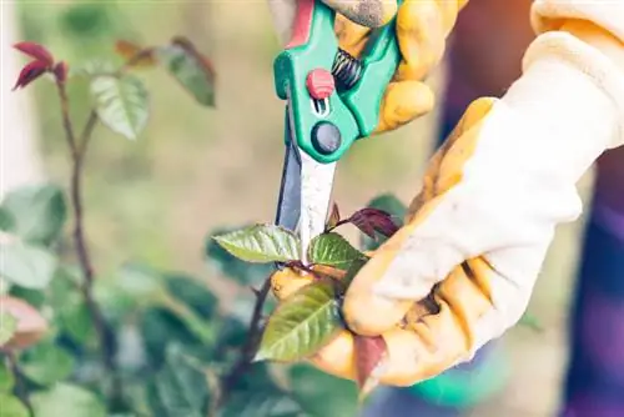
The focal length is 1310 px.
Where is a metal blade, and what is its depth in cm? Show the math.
Pixel: (303, 189)
Edges: (287, 88), (306, 261)
Size in pixels = sqrt((306 - 287)^2 + (261 - 88)^2) = 174 px
True size ≈ 8.3 cm
Distance from the camera = focal length * true size / size in pixels = 1310 * 8.3 / 174 = 62.5 cm
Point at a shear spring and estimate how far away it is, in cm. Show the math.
Pixel: (346, 70)
Edges: (345, 51), (347, 89)
Size in pixels = sqrt((347 - 345)^2 + (89 - 51)^2) = 38 px
True size ≈ 1.8 cm
Distance from the camera = focal length * true size / size in pixels = 1310 * 1.8 / 38 = 62.1 cm
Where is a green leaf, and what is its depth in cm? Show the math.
Pixel: (301, 323)
Edges: (256, 360), (335, 292)
Size in pixels = sqrt((335 - 256)^2 + (360 - 292)^2) = 104 px
True size ≈ 4.6 cm
Distance from the camera = focal length * true size / size in pixels = 1310 * 4.6 / 104 = 57.9 cm
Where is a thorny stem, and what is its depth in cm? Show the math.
Pixel: (79, 220)
Edges: (64, 83), (114, 400)
Size in pixels = sqrt((114 - 64)^2 + (400 - 83)^2) = 321 px
True size ≈ 20.9 cm
Distance from the camera = focal length * true size / size in pixels = 1310 * 20.9 / 321 = 85.3 cm
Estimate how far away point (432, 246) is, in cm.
59.0
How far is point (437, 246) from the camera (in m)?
0.591
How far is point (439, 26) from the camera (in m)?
0.662
